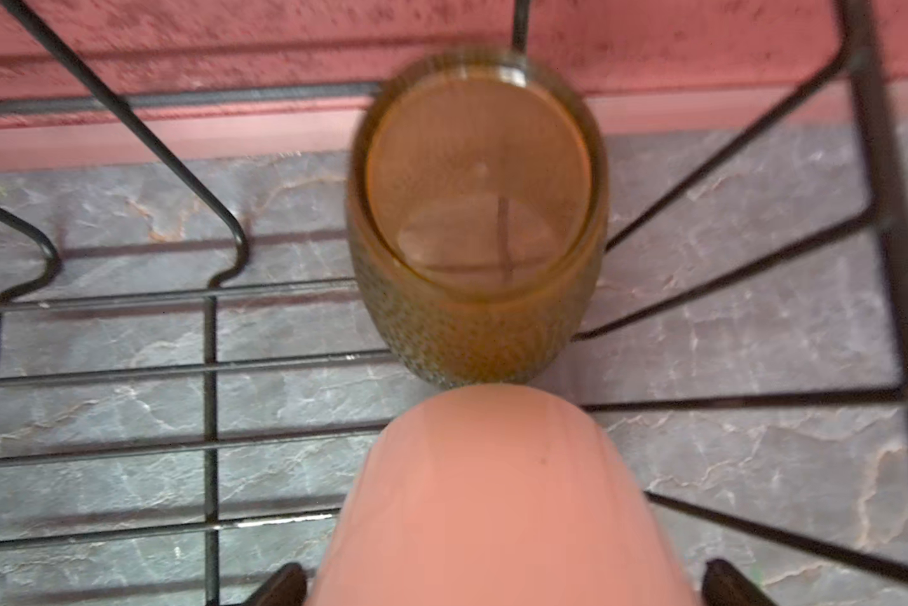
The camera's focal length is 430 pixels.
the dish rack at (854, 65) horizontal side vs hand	right
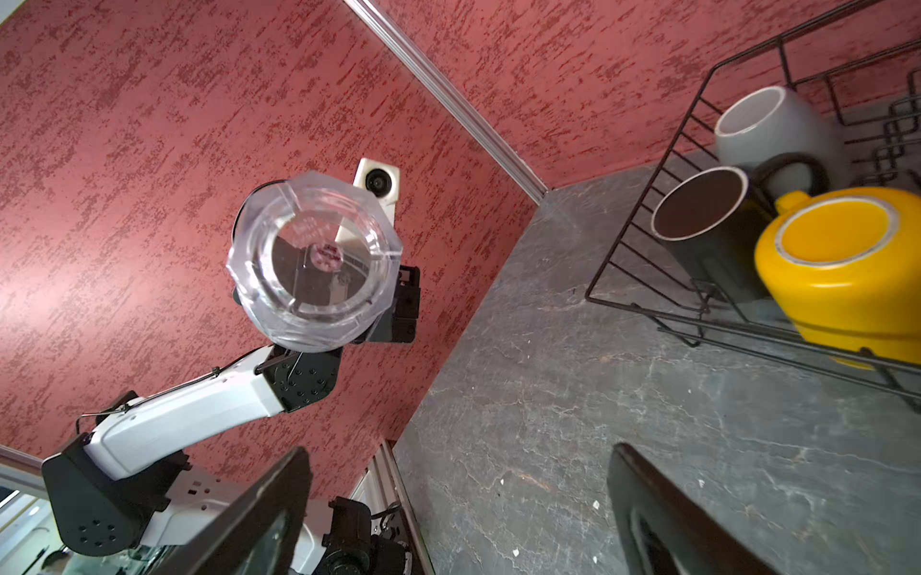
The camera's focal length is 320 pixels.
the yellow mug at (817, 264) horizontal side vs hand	right
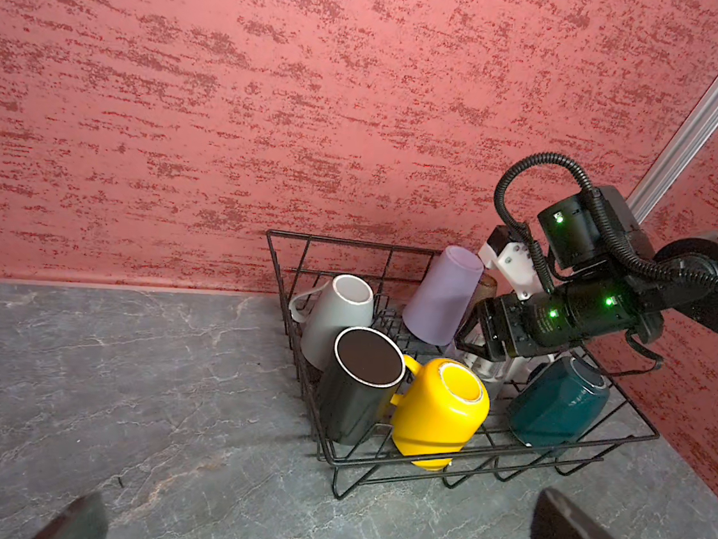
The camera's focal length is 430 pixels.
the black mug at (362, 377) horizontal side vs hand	right
